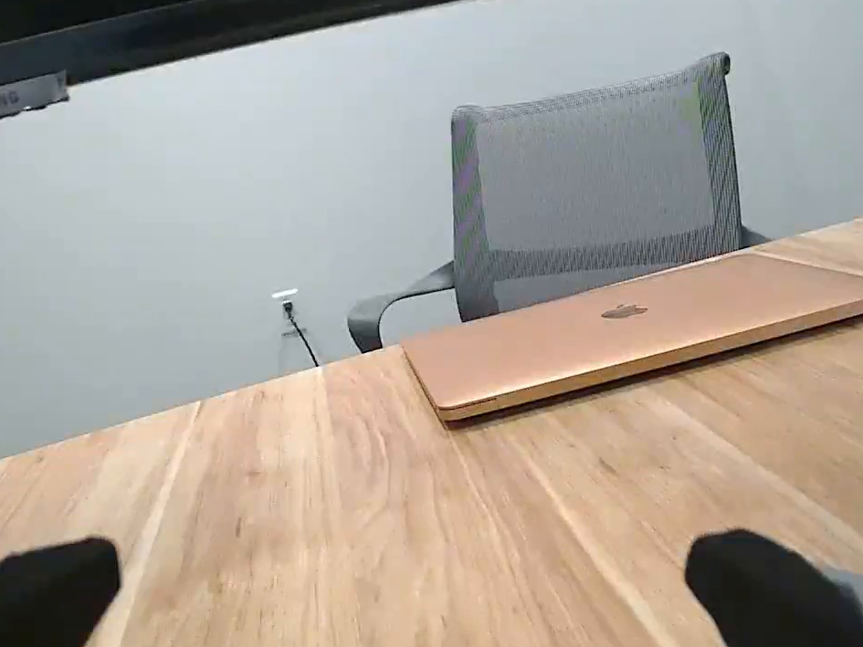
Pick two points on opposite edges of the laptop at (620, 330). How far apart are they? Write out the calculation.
Actual size ≈ 30.5 cm
Edges: (420, 382), (844, 272)
Size in the image = √((844 - 420)² + (382 - 272)²) = 438 px
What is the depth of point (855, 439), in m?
0.390
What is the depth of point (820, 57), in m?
2.588
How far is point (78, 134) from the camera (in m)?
2.349
